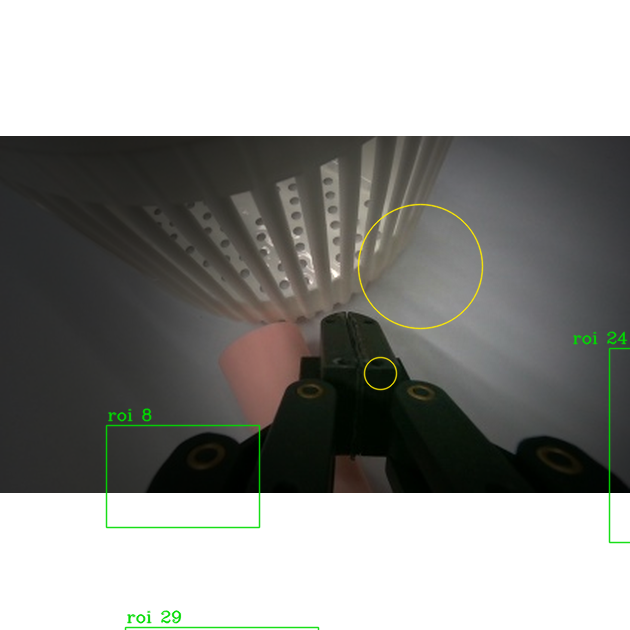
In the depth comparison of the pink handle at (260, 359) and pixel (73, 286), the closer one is the pink handle at (260, 359).
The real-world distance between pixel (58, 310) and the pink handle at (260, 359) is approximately 5 inches.
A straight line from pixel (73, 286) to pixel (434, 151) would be 7 inches long.
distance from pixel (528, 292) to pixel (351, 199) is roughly 4 inches
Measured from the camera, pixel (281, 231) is 3 inches away.
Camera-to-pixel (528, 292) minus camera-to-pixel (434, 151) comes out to 2 inches.
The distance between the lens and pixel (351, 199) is 3 inches.
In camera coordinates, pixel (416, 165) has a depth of 3 inches.
